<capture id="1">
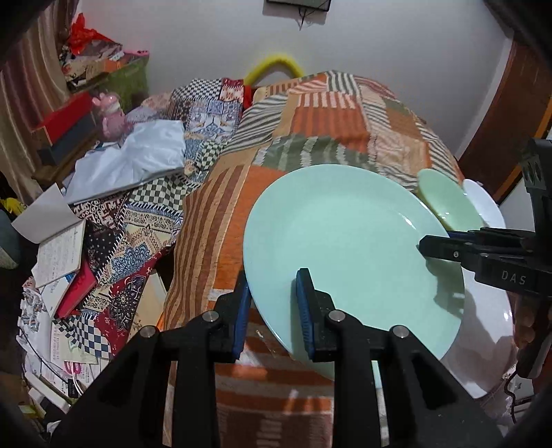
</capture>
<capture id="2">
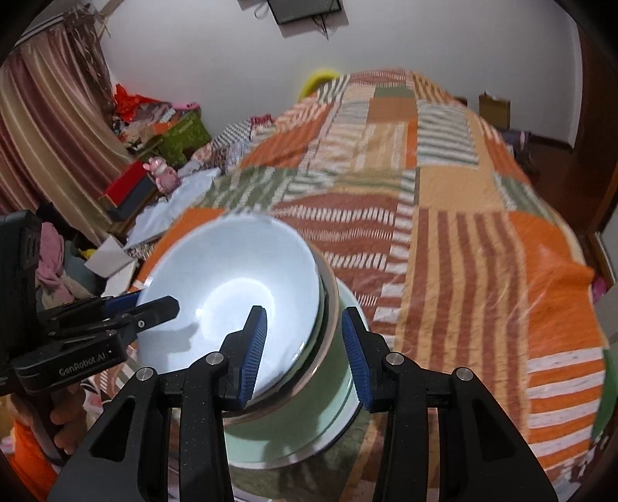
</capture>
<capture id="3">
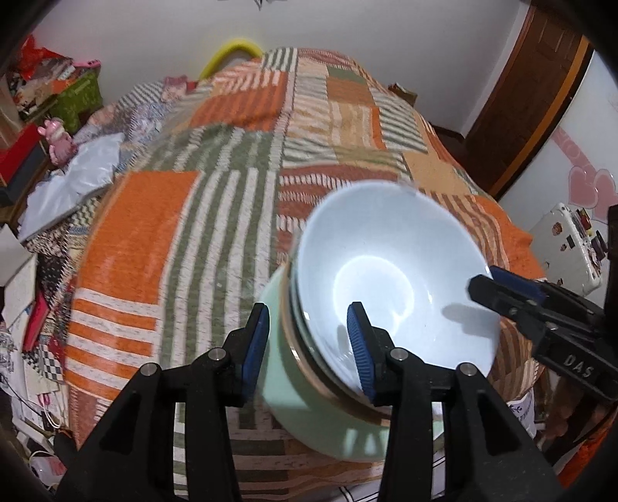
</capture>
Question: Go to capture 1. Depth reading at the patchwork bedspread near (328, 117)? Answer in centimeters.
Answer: 41.3 centimeters

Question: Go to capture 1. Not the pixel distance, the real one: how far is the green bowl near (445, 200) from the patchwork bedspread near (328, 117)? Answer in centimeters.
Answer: 29.4 centimeters

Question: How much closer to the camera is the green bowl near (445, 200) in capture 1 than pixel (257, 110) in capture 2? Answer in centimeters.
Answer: 121.2 centimeters

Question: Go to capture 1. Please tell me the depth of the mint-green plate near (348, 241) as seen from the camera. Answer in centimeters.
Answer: 15.2 centimeters

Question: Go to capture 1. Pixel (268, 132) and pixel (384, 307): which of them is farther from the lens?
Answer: pixel (268, 132)

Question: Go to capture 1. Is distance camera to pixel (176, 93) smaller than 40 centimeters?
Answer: no

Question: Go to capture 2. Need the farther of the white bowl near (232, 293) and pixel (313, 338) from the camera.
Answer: the white bowl near (232, 293)

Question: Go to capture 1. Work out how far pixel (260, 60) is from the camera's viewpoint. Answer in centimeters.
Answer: 115.4 centimeters

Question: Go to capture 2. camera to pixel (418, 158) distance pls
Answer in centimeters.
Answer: 36.2 centimeters

